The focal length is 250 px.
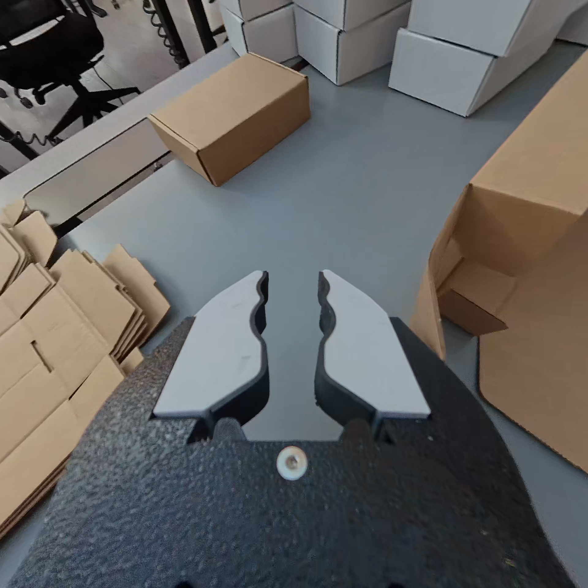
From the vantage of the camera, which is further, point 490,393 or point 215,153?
point 215,153

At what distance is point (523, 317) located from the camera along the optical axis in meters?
0.178

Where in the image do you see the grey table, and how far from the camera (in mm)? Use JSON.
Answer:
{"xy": [318, 197], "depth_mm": 252}

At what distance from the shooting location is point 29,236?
269 mm

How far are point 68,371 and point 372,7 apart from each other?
1.519 ft

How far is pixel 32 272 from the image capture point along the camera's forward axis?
9.26 inches

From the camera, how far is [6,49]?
3.842 ft

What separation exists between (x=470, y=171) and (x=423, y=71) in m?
0.130

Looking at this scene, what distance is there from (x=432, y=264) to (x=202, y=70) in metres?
0.482

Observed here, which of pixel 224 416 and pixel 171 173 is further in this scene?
pixel 171 173

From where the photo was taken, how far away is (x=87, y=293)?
0.213 m

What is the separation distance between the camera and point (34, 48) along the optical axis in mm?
1180

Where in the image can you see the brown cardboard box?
(522, 273)

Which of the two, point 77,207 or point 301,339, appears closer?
point 301,339

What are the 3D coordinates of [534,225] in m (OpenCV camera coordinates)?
(0.105, -0.030, 0.107)

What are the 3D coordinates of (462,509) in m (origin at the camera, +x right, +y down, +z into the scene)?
(0.029, 0.037, 0.043)

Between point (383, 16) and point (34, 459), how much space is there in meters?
0.528

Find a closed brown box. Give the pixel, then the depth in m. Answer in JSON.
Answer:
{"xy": [235, 114], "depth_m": 0.257}

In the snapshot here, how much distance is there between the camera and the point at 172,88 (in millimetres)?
380

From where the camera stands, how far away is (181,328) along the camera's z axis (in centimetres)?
8.7
